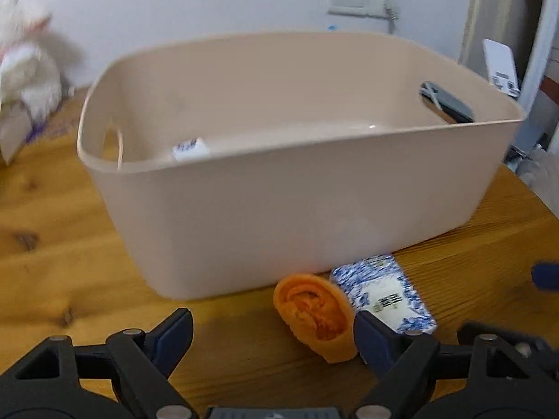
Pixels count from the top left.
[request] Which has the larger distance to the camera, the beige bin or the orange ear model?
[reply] orange ear model
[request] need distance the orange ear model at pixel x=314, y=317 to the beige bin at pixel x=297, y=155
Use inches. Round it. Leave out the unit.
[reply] 4
